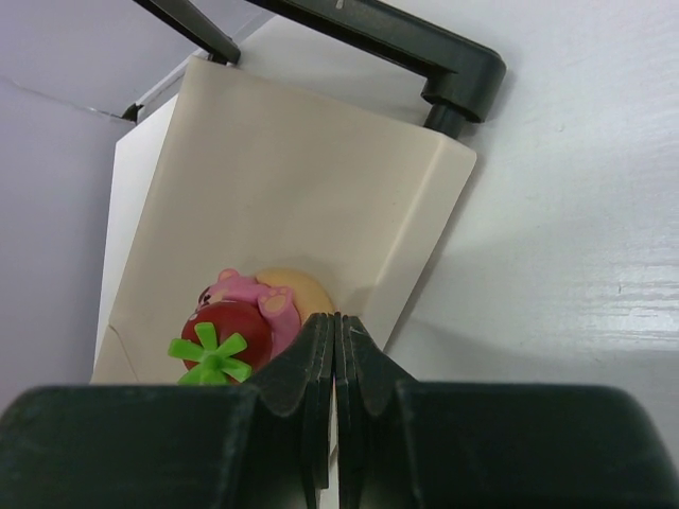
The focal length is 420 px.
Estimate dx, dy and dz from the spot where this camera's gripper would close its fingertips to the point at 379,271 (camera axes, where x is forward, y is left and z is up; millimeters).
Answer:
(10, -19, 12)

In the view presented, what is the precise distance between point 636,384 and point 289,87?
0.636ft

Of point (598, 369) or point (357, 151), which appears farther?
point (357, 151)

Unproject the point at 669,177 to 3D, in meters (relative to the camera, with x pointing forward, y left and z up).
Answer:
(0.123, -0.099, 0.023)

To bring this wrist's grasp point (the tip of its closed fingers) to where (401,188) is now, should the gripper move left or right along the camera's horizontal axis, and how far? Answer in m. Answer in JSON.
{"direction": "right", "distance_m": 0.027}

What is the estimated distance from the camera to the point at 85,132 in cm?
50.0

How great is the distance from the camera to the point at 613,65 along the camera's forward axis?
0.138m

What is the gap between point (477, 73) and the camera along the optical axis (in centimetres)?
14.9

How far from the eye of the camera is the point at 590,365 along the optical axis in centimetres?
13.0

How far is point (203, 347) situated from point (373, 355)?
67 millimetres

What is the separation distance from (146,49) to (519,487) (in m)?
0.527

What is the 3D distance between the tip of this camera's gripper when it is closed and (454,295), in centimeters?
5.2

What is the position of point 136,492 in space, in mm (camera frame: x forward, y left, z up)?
(28, 14, -16)

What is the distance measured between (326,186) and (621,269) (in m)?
0.115

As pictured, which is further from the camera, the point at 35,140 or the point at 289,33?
the point at 35,140

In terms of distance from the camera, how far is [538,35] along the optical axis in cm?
15.8

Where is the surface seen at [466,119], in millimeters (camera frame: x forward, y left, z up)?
(161, -50, 52)

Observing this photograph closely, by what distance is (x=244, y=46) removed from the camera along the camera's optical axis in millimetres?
318

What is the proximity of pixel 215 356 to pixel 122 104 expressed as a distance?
0.490 metres

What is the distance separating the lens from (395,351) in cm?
18.2

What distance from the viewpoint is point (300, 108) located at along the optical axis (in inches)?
8.13

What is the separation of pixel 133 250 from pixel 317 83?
0.200 m

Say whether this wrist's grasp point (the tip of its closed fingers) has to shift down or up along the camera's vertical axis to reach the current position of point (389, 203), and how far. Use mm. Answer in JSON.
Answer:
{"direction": "up", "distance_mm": 38}

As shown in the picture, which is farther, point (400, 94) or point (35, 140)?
point (35, 140)

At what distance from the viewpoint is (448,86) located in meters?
0.152

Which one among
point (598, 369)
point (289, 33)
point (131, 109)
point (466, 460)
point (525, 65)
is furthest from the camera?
point (131, 109)

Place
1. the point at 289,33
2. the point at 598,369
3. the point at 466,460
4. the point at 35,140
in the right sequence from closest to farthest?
the point at 466,460 → the point at 598,369 → the point at 289,33 → the point at 35,140
